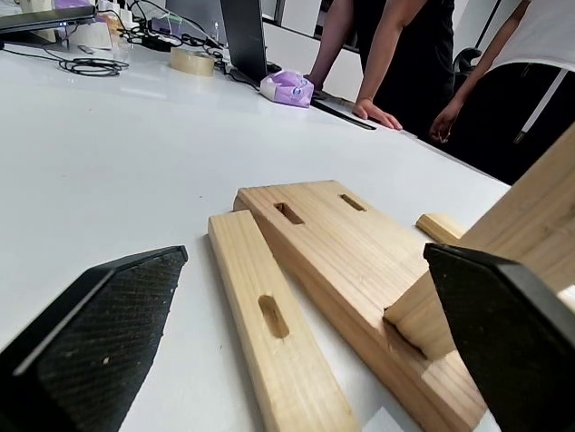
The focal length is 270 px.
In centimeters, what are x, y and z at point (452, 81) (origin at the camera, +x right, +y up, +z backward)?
(56.4, 46.0, -95.8)

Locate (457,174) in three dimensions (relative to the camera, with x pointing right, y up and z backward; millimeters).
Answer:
(399, 96, -643)

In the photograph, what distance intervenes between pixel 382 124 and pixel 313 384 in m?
0.907

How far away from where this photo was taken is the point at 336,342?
167mm

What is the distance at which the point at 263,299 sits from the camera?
162mm

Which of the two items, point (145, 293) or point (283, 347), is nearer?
point (145, 293)

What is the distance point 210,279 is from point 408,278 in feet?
0.487

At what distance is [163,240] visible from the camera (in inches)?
8.19

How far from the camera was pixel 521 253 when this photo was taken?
0.382 ft

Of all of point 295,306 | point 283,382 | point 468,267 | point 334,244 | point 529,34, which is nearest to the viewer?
point 468,267

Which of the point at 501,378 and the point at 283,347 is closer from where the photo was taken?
the point at 501,378

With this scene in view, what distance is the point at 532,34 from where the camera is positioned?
645 mm

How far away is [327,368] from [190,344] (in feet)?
0.237

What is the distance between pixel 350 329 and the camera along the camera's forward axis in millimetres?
168

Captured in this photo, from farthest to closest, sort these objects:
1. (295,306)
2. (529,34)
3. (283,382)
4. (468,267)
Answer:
(529,34) → (295,306) → (283,382) → (468,267)

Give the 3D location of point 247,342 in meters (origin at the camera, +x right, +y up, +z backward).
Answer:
(-0.020, -0.064, -0.136)

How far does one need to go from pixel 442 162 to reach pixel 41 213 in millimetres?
779

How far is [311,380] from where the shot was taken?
0.407 feet

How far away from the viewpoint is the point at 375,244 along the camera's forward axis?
9.38 inches

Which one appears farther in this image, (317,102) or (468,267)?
(317,102)

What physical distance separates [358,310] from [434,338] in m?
0.043

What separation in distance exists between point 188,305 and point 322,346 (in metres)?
0.084

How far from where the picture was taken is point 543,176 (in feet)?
0.358
